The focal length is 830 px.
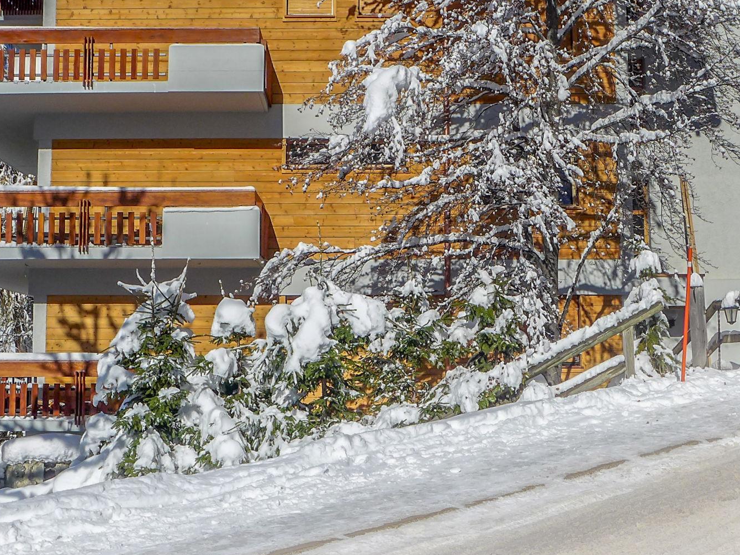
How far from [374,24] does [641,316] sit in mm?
9157

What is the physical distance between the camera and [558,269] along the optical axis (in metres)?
16.3

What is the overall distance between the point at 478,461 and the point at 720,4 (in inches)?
366

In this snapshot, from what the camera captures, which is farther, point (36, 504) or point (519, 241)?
point (519, 241)

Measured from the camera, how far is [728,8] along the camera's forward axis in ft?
42.0

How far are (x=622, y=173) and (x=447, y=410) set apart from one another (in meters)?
5.91

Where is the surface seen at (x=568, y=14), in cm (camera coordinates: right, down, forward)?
(345, -457, 1429)

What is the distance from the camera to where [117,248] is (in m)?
14.9

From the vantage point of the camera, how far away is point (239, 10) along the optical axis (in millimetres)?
16954

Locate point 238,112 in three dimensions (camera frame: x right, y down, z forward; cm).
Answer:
(-264, -333, 1672)

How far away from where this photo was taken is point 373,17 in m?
16.8

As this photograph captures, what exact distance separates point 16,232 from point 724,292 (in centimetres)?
1379

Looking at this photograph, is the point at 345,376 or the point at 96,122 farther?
the point at 96,122

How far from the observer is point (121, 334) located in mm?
9713

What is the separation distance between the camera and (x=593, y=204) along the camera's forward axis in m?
16.3

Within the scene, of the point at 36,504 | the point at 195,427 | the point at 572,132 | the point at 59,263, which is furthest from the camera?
the point at 59,263

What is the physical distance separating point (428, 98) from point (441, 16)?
2.85 meters

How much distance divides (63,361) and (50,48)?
6.59 metres

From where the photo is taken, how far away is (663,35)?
13.9 m

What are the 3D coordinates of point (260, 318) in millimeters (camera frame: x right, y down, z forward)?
(-2165, 819, 16611)

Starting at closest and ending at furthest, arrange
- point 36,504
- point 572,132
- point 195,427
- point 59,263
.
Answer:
1. point 36,504
2. point 195,427
3. point 572,132
4. point 59,263

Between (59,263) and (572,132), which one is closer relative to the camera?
(572,132)

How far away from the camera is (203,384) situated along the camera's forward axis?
381 inches
